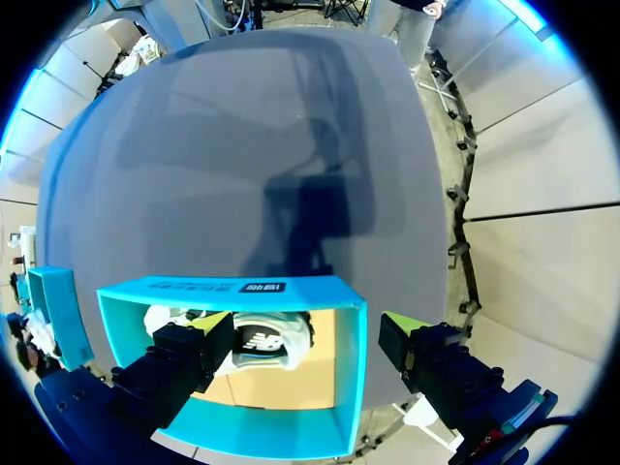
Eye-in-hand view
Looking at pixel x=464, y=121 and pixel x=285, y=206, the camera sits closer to pixel x=285, y=206.
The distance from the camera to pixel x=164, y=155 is 31.6 cm.
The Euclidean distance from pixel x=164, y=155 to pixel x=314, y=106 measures 31.6 cm.
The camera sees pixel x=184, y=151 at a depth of 31.9 cm.
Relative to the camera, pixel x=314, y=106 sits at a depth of 33.3 cm.
